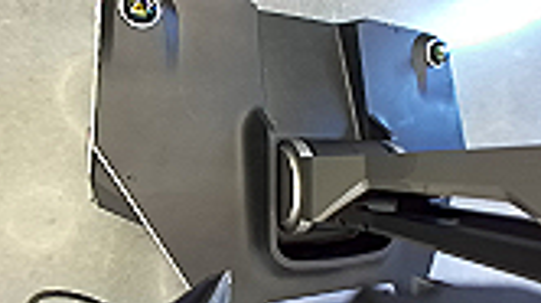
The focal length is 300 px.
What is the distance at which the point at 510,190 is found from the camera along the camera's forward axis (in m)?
0.179

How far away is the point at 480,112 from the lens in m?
1.078

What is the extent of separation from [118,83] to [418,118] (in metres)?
0.510

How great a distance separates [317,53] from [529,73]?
1.138 m

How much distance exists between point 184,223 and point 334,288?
9.42 inches

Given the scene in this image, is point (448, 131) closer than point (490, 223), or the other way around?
point (490, 223)

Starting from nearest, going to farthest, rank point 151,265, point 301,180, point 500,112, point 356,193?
point 356,193
point 301,180
point 151,265
point 500,112

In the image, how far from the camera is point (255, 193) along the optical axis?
405 millimetres

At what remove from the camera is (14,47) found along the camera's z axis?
61.1cm

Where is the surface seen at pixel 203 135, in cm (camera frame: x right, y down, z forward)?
(-9.2, -2.2, 40.8)

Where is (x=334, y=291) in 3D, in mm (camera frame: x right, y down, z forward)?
(94, 207, 435)

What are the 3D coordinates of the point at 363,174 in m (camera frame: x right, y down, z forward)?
(0.092, 0.023, 0.294)

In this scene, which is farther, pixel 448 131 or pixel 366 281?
pixel 448 131

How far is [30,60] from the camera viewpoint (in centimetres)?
62.0

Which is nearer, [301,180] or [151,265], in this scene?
[301,180]

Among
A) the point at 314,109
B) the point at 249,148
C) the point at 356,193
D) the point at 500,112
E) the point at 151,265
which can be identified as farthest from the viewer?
the point at 500,112

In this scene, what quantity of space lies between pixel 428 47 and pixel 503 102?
782 millimetres

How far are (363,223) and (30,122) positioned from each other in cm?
68.7

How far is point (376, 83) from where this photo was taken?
1.767 feet

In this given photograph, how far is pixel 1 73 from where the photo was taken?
60.3 cm

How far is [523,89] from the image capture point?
1160 mm

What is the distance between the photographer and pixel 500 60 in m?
1.120

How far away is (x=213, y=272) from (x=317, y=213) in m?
0.155
